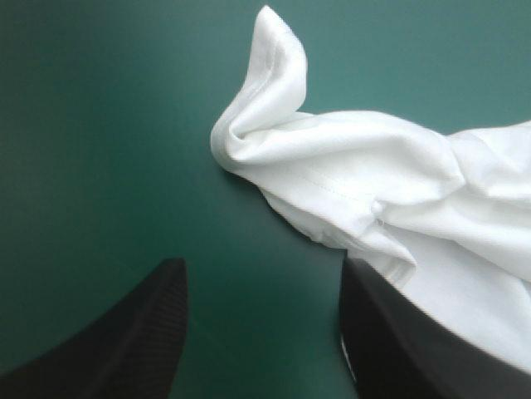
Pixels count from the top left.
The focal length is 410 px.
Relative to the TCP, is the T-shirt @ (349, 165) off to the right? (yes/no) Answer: yes
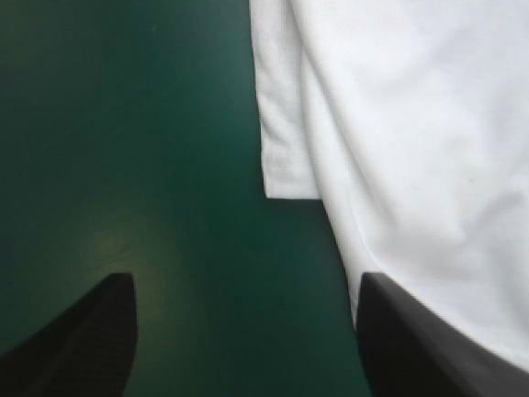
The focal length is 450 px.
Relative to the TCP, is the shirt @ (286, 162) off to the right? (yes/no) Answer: yes
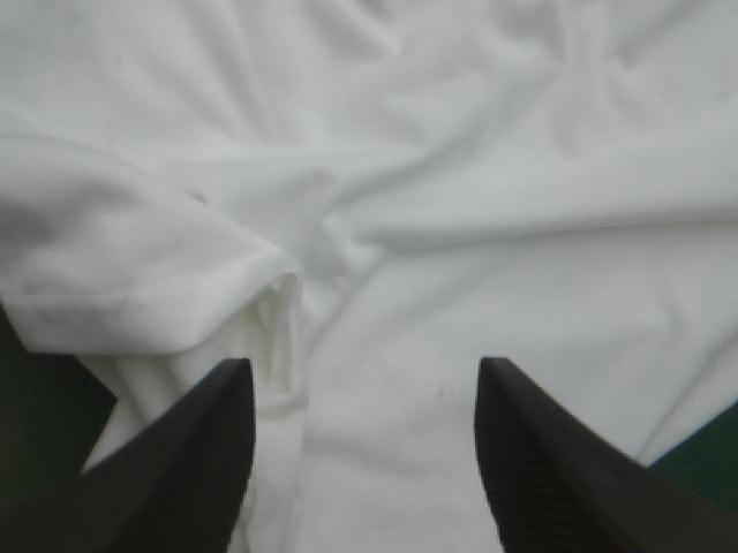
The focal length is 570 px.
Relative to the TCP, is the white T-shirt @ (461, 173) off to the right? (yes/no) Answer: yes
